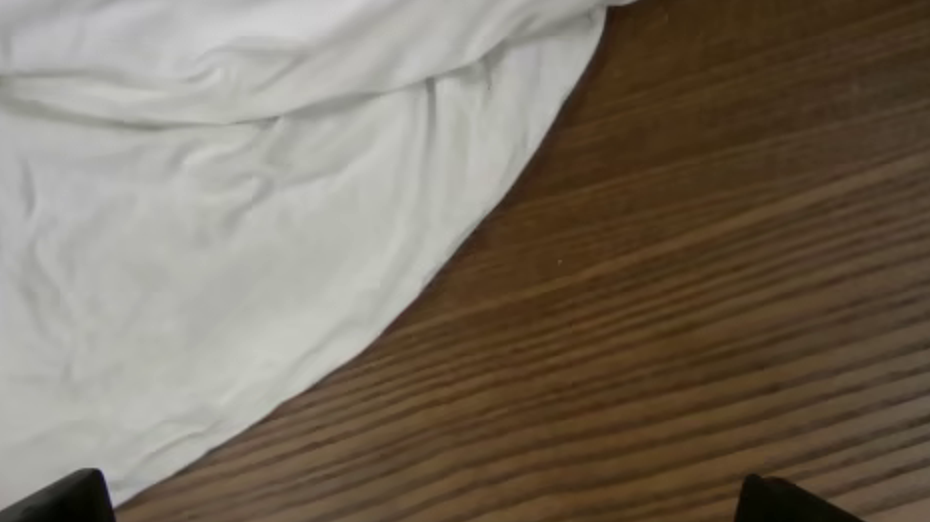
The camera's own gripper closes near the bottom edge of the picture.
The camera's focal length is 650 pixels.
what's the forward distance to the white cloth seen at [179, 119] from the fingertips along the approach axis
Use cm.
Roughly 17.6cm
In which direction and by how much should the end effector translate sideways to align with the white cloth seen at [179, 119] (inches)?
3.9in to the left
